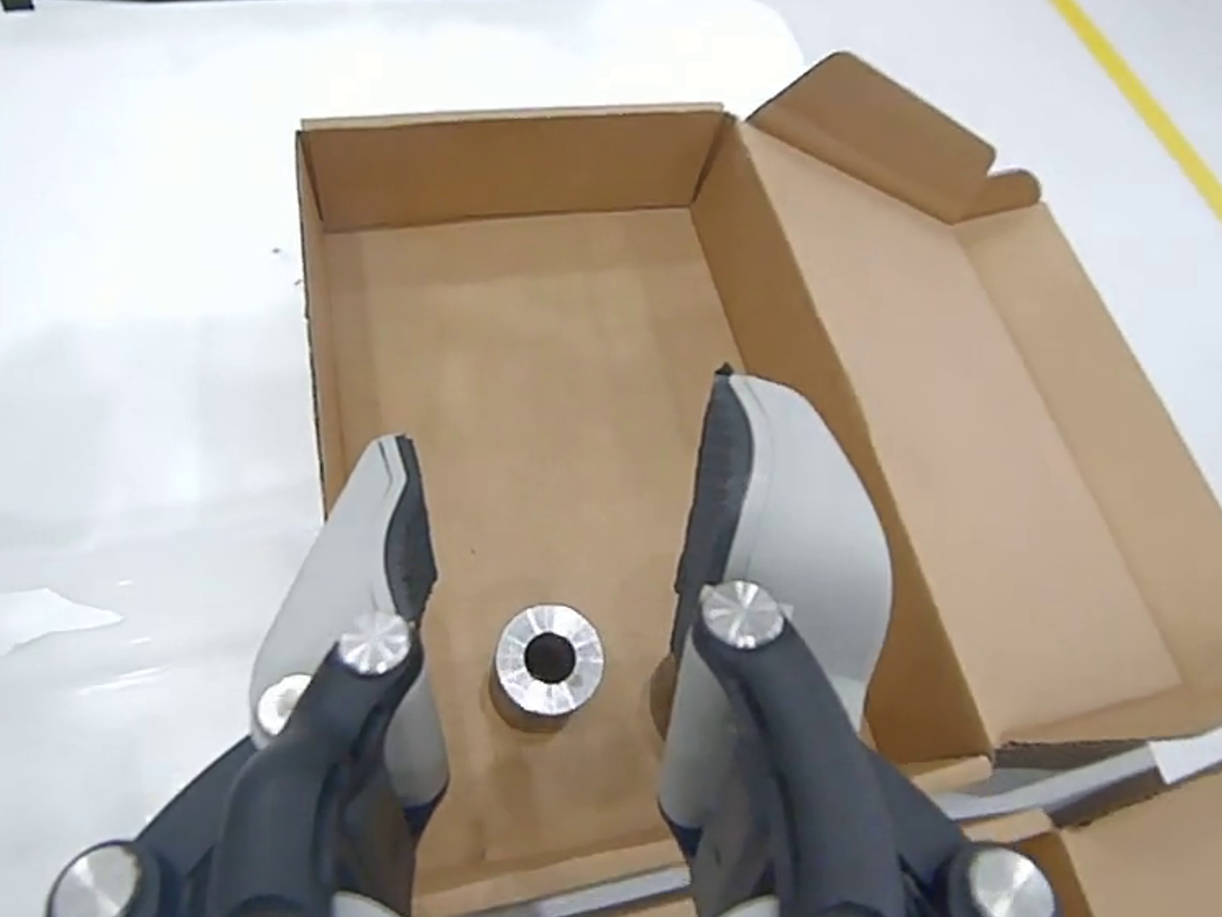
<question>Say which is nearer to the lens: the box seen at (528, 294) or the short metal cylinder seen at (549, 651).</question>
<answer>The short metal cylinder sits closer.</answer>
